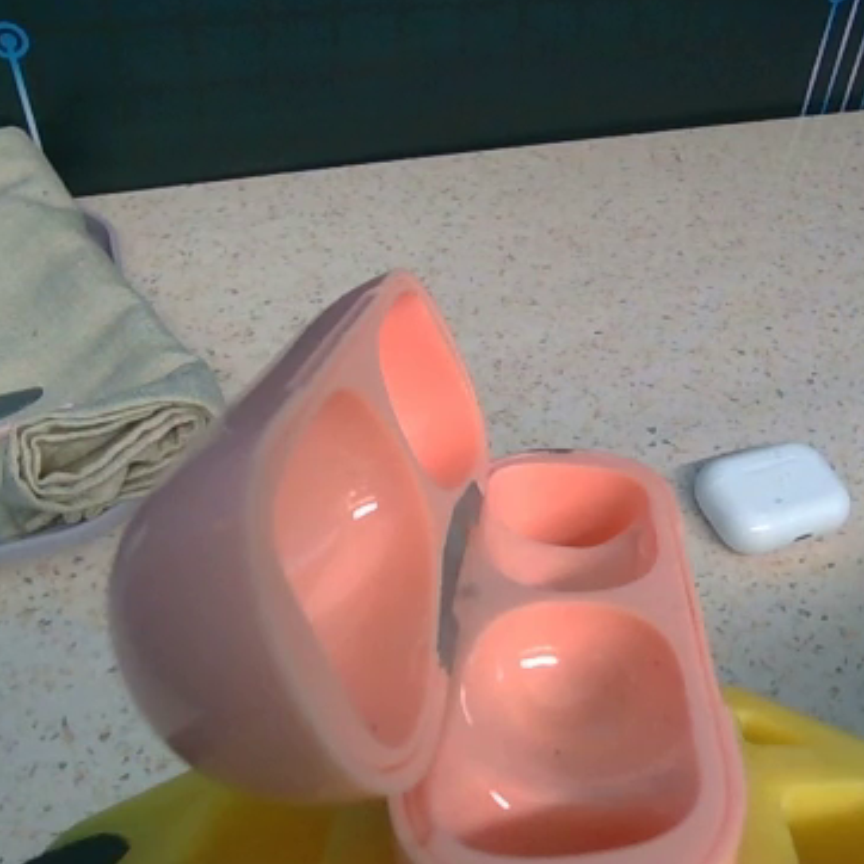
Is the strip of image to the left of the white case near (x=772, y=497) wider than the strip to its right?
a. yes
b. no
a
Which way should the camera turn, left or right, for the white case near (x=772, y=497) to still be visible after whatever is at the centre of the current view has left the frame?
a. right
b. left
a
